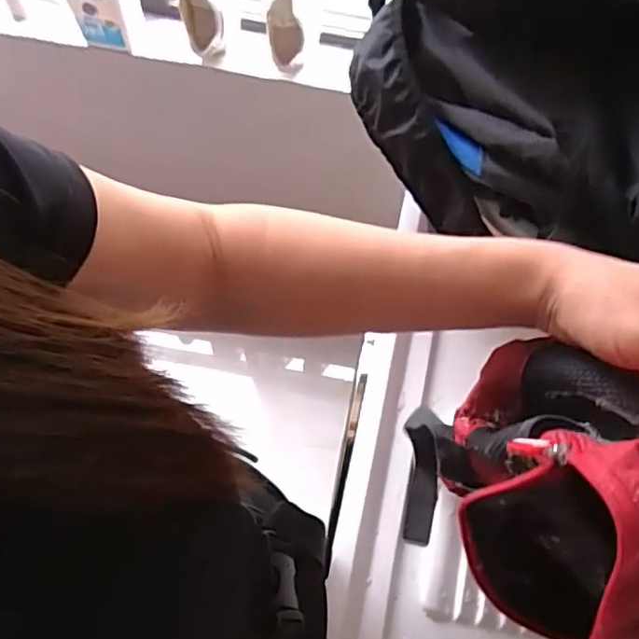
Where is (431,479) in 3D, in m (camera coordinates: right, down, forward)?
(0.113, 0.161, 0.567)

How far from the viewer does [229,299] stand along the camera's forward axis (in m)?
0.399

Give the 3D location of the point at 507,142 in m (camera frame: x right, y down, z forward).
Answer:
(0.157, -0.138, 0.518)

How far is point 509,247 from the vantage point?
34.3 cm

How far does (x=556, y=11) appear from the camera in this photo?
55.8 centimetres

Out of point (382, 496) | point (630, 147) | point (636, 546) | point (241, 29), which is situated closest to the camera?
point (636, 546)

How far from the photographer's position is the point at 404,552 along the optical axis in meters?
0.545

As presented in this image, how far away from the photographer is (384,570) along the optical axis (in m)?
0.525

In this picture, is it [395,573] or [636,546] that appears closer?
[636,546]

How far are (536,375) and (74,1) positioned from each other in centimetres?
122.1

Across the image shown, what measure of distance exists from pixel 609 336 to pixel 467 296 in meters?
0.089

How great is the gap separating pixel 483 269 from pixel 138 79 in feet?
3.817

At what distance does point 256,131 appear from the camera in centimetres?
134.2

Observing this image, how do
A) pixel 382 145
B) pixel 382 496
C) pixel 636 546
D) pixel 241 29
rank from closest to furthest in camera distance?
pixel 636 546, pixel 382 496, pixel 382 145, pixel 241 29

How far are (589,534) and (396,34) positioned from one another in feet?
1.615

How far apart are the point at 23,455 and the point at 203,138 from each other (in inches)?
49.40

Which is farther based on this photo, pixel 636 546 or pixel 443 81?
pixel 443 81

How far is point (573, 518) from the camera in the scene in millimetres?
271

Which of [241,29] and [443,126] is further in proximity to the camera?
[241,29]

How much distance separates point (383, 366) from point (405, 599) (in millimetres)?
445

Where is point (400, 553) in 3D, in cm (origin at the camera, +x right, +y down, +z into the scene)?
(8.1, 23.1, 54.6)

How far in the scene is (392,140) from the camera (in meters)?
0.612

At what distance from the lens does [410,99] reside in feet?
1.981
